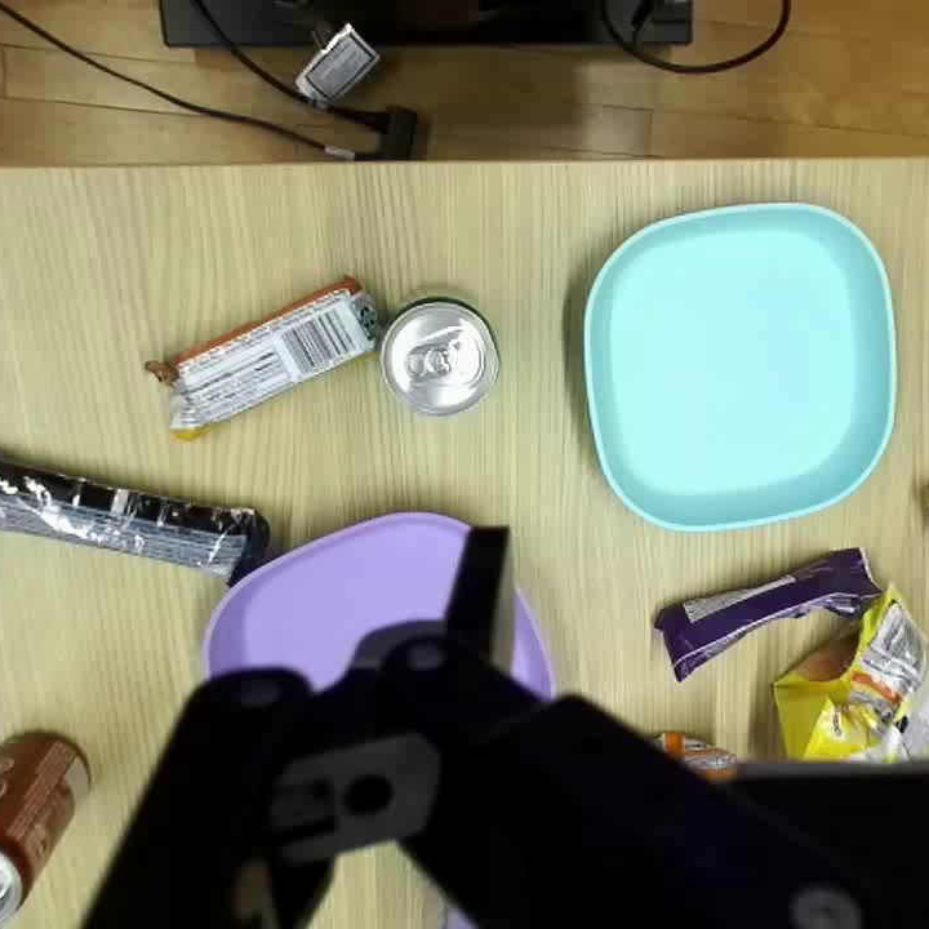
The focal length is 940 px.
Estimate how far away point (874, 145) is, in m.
1.314
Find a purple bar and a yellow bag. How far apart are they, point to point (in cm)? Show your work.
Purple bar: at (768, 608), depth: about 57.5 cm
Yellow bag: at (853, 697), depth: about 59.6 cm
Difference in the image plane: about 8.3 cm
Depth difference = 59.6 - 57.5 = 2.1 cm
Straight-line distance = sqrt(difference in the image plane^2 + depth difference^2) = sqrt(8.3^2 + 2.1^2) = 8.6 cm
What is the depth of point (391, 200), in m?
0.518
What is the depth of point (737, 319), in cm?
56.7
